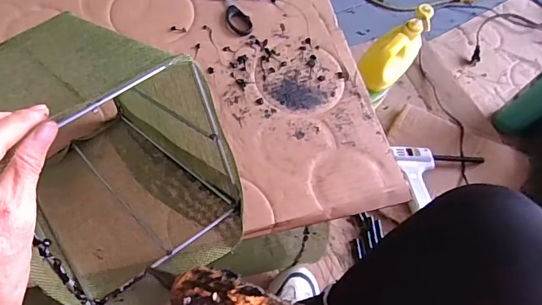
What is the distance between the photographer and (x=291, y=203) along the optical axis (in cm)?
50.3

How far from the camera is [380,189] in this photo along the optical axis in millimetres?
529

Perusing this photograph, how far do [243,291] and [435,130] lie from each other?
0.808 meters

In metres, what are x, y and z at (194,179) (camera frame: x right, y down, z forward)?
(-0.070, 0.025, 0.383)

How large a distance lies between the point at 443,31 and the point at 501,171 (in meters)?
0.392

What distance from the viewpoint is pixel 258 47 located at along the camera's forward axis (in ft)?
1.957

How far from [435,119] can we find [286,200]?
59.6 centimetres

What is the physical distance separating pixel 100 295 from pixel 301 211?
0.855 ft

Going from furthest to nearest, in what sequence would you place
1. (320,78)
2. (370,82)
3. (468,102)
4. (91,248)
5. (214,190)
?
(468,102)
(370,82)
(320,78)
(91,248)
(214,190)

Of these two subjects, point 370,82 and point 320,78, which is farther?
point 370,82

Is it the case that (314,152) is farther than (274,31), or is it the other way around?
(274,31)

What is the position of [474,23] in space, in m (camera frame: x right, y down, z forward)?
(0.486, -0.317, 1.177)

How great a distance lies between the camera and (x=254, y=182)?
509 millimetres

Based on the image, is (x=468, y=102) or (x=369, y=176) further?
(x=468, y=102)

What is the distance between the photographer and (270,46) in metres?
0.601

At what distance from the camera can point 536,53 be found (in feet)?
3.842

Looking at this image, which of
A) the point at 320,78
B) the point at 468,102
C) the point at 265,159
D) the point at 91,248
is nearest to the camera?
the point at 91,248

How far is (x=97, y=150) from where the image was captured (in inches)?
19.24

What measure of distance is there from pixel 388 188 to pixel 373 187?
19mm

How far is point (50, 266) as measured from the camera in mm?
252

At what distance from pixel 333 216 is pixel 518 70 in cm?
83.9

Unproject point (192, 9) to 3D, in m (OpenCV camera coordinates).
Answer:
(-0.113, -0.205, 0.606)

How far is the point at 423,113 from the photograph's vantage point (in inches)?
39.11
